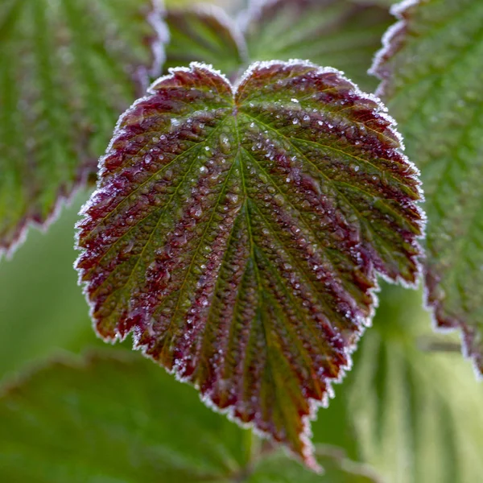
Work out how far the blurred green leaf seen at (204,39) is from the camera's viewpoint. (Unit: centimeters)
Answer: 17.5 centimeters
